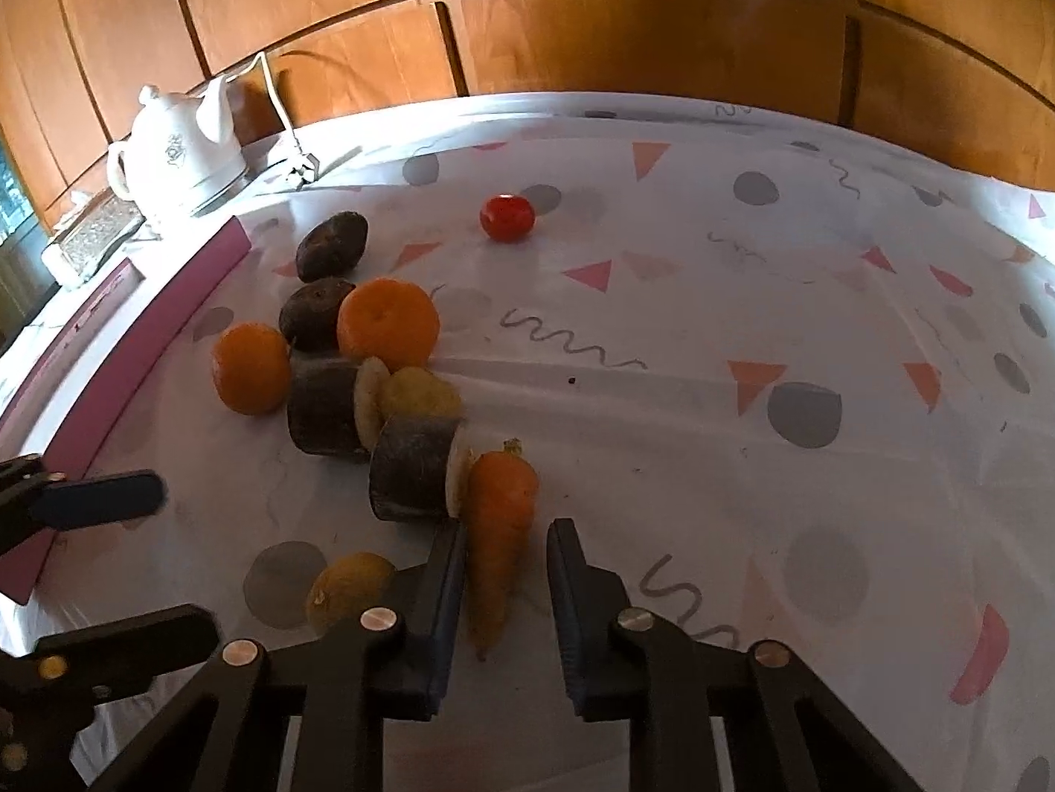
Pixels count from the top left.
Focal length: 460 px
In terms of distance from the viewer, the cut dark cylinder at (422,455) is, compared with the tomato at (508,217), closer.
The way the carrot at (500,496) must go, vertically in the frame, to land at the tomato at (508,217) is up.
the small round yellow-brown fruit at (356,583) is the destination; in depth from the camera, the tomato at (508,217) goes closer
Centring the small round yellow-brown fruit at (356,583) horizontally in the photo means moving it to the right.
Sliding the tomato at (508,217) over to the small round yellow-brown fruit at (356,583) would move it in the image in this vertical direction: down.
In terms of distance from the viewer, the carrot at (500,496) is, compared with the tomato at (508,217), closer.
